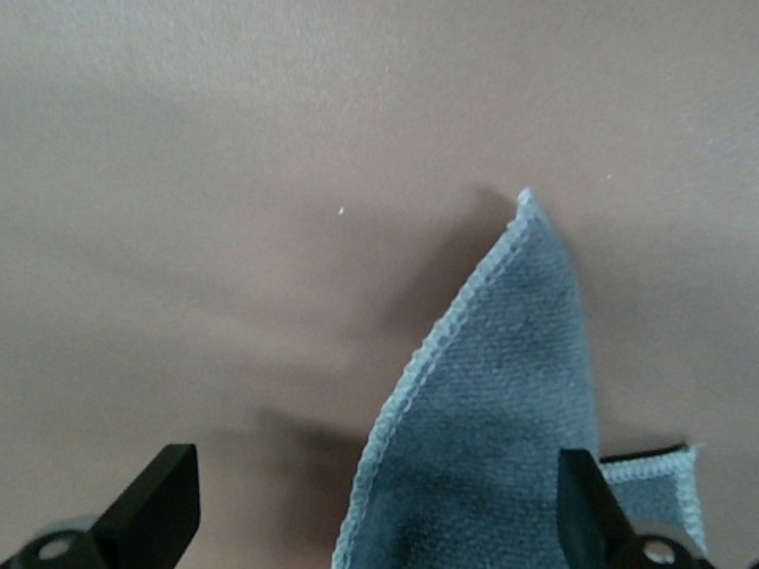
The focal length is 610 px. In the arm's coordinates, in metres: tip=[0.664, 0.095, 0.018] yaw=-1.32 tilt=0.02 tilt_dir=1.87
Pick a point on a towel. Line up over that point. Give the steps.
Towel: pixel (484, 410)
Going straight down, the gripper lands at: (384, 459)
Error right in the picture ≈ 0.027 m
Error up in the picture ≈ 0.013 m
Picture right, in the arm's axes = (cos(yaw), sin(yaw)) = (cos(-1.32), sin(-1.32)) = (0.248, -0.969)
Picture up, in the arm's axes = (-sin(yaw), cos(yaw)) = (0.969, 0.248)
Move = error right × picture right + error up × picture up = 0.027 × (0.248, -0.969) + 0.013 × (0.969, 0.248) = (0.019, -0.023) m
New position = tip + move = (0.664, 0.095) + (0.019, -0.023) = (0.683, 0.072) m
Distance to move = √(0.019² + (-0.023)²) = 0.030 m
Lined up before the move (within 0.02 m)? 0.030 ≥ 0.02, so no
